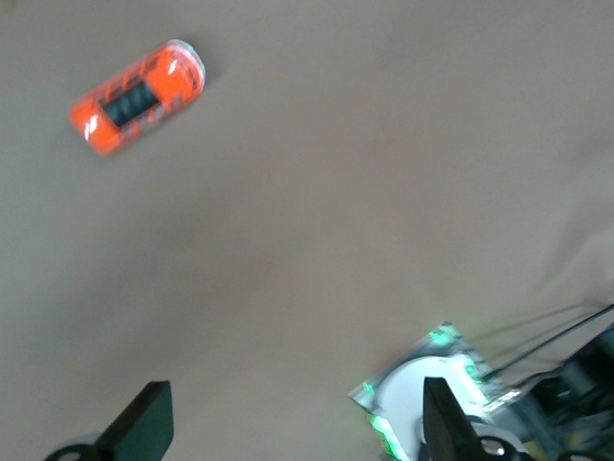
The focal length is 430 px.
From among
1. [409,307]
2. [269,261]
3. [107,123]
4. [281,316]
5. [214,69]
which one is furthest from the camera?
[409,307]

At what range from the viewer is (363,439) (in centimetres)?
70.5

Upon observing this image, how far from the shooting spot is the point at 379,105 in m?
0.48

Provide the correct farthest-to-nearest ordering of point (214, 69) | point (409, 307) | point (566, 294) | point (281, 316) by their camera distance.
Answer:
point (566, 294)
point (409, 307)
point (281, 316)
point (214, 69)

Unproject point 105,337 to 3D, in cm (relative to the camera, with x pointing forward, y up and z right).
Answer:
(52.8, -13.0, -24.5)

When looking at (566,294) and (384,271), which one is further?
(566,294)

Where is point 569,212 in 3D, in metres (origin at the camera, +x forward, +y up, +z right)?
(0.595, 0.026, 0.381)

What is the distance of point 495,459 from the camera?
97 millimetres

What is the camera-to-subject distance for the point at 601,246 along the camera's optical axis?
25.09 inches

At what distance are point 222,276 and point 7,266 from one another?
0.743 feet

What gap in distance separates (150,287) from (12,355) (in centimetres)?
17.9

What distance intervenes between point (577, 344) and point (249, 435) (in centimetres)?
57.6

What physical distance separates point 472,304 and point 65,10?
2.002ft

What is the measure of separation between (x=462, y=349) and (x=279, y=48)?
0.52 metres

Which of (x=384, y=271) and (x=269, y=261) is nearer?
(x=269, y=261)

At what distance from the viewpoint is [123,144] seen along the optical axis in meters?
0.44

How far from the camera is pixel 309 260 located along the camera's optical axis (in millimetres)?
541

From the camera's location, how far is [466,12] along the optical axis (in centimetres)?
45.2

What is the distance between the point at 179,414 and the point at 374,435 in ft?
1.05

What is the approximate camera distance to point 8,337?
0.50m

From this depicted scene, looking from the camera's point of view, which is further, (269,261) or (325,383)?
(325,383)

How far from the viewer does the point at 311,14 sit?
425 mm

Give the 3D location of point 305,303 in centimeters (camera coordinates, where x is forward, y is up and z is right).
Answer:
(56.8, -9.7, -0.2)
